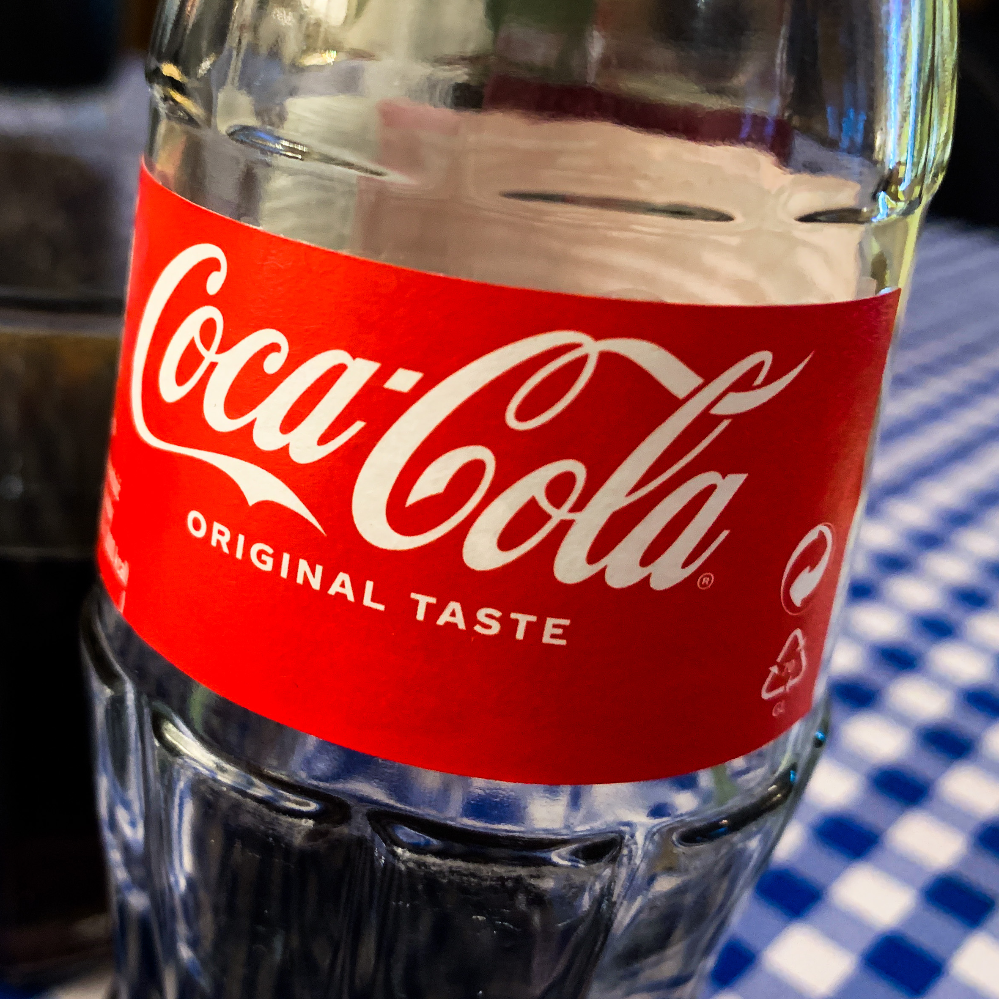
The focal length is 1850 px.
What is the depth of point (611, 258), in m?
0.165
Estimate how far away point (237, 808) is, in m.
0.184
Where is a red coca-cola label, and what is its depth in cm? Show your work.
Position in the image: (482, 503)
Endpoints: (111, 443), (842, 563)
Apparent size = sqrt((842 - 111)^2 + (563 - 443)^2) = 741 px
Actual size: about 6.3 cm
Depth = focal length * actual size / apparent size = 1850 * 6.3 / 741 = 15.7 cm
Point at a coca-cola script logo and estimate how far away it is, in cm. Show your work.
Position in the image: (430, 411)
Endpoints: (130, 369), (825, 561)
Apparent size = sqrt((825 - 130)^2 + (561 - 369)^2) = 721 px
Actual size: about 6.0 cm
Depth = focal length * actual size / apparent size = 1850 * 6.0 / 721 = 15.4 cm
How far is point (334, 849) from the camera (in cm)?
18.1
